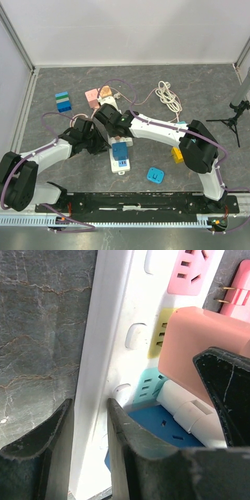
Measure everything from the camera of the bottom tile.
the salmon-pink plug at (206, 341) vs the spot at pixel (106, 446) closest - the salmon-pink plug at (206, 341)
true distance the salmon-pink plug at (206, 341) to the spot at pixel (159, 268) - 4 cm
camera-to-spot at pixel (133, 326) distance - 13 cm
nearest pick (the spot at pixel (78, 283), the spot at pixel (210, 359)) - the spot at pixel (210, 359)
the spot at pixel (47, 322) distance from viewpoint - 12 cm
